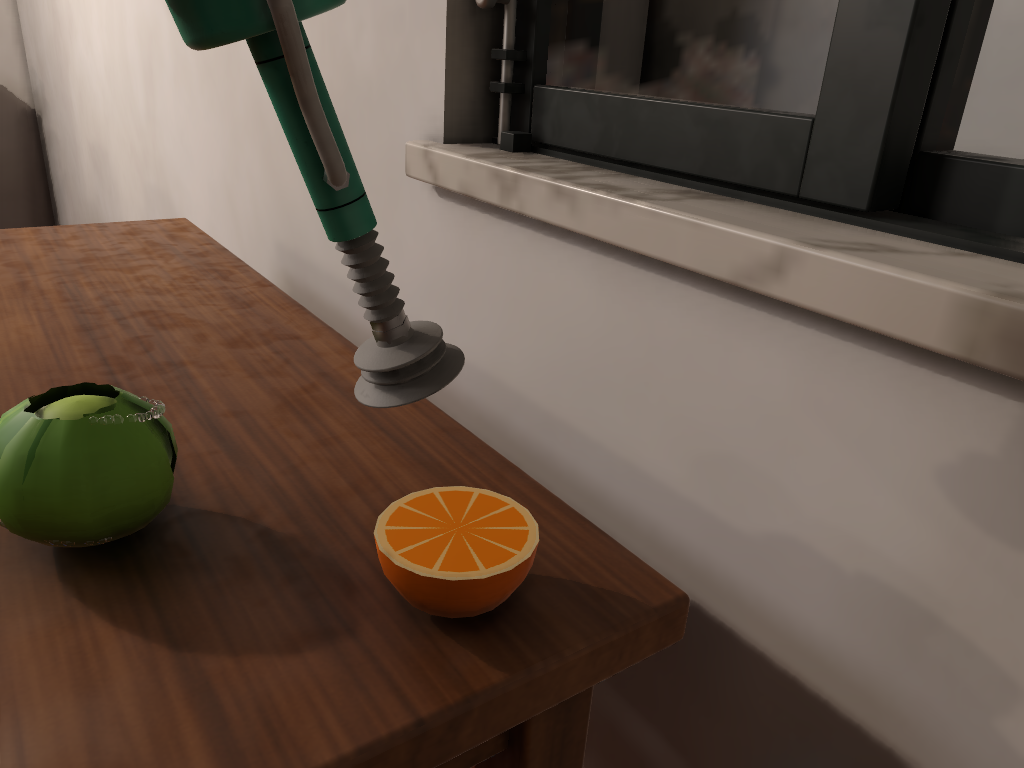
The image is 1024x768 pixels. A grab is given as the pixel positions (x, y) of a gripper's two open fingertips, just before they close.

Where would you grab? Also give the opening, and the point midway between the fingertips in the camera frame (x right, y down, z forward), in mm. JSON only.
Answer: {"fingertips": [[354, 576], [555, 581]], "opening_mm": 90, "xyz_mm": [-25, 87, 348]}

